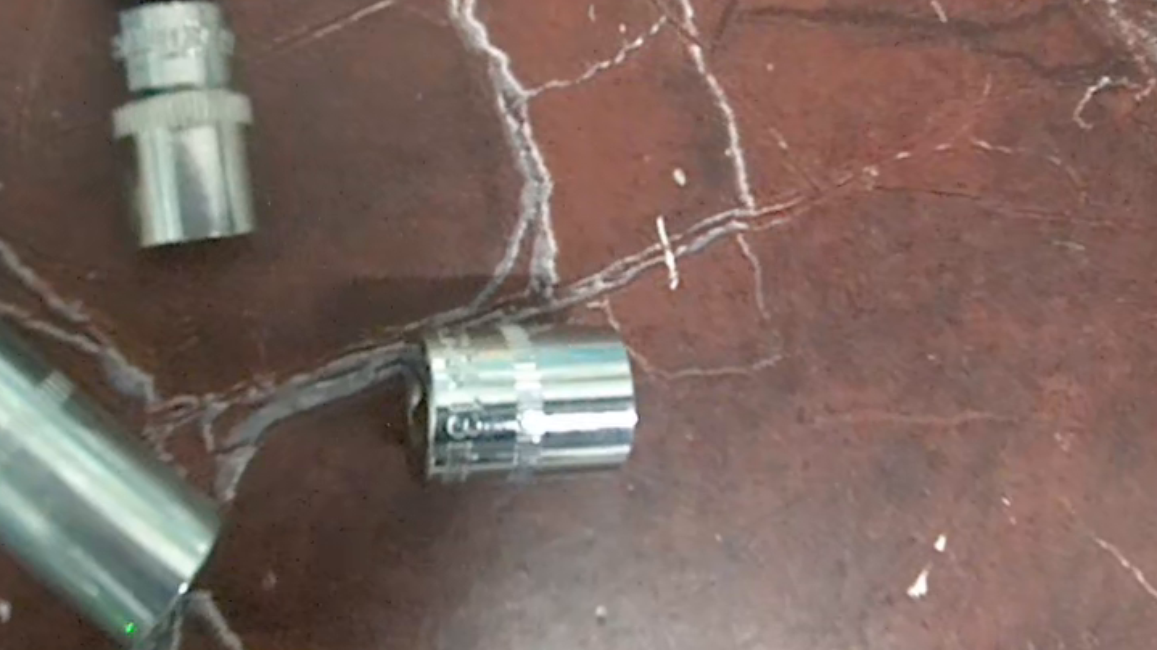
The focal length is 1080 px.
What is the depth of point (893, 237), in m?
0.160
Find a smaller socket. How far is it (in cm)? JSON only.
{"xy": [520, 403], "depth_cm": 12.5}
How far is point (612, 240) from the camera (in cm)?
14.8
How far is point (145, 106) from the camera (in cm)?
12.0
